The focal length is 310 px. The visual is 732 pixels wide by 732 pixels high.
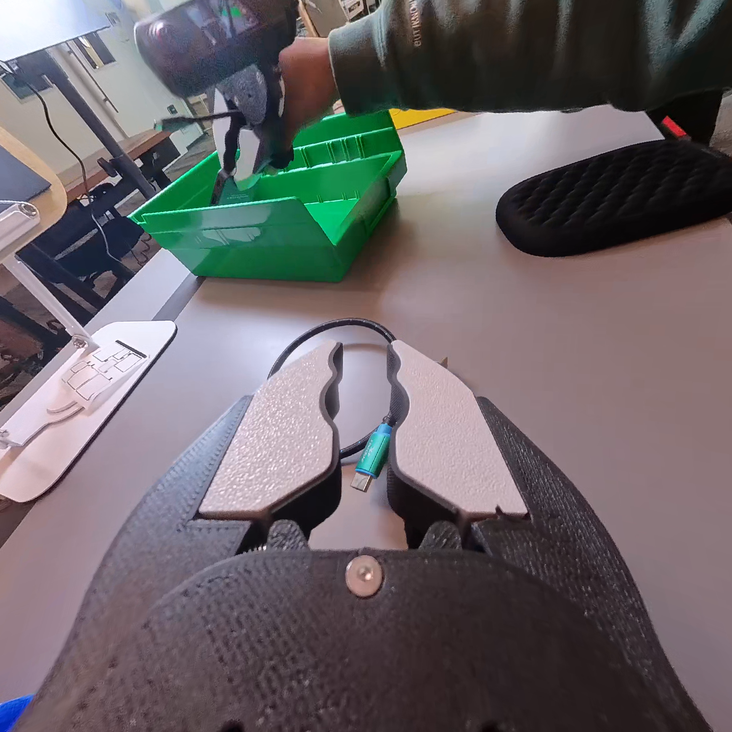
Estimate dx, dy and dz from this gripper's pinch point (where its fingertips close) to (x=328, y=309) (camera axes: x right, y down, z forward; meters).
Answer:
(-0.039, -0.051, 0.181)

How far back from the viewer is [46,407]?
35.0cm

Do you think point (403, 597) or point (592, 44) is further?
point (592, 44)

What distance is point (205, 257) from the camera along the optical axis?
40.4cm

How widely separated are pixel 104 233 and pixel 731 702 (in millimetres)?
2495

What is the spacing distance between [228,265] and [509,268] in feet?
1.11

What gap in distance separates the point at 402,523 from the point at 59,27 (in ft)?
2.59

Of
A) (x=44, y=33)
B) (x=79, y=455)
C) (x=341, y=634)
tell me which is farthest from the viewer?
(x=44, y=33)

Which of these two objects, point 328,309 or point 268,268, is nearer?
point 328,309

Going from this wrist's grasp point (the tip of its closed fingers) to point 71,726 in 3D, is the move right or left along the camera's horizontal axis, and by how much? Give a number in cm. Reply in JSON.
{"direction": "left", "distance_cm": 3.4}

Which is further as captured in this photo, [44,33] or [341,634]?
[44,33]

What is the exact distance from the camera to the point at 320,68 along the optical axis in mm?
291

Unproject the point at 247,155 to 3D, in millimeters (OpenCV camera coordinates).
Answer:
(-130, -230, 335)

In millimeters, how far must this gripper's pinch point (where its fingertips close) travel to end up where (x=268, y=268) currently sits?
280

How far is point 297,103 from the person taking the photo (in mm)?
305

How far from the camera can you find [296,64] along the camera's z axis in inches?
11.28

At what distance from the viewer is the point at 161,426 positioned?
292 mm

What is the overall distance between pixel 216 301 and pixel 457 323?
0.31 m

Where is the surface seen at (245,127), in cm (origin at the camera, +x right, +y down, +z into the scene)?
(-12.5, -24.6, 31.7)

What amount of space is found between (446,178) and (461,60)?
168 millimetres

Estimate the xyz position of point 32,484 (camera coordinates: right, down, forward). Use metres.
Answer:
(-0.313, 0.111, 0.288)

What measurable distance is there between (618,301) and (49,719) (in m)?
0.31

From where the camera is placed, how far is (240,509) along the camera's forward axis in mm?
63

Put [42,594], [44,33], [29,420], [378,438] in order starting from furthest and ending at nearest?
[44,33] → [29,420] → [42,594] → [378,438]

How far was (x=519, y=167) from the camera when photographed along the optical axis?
385mm

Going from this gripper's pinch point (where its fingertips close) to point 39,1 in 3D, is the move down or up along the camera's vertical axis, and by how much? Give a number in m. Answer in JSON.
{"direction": "up", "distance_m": 0.506}

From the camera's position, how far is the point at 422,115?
2.185ft
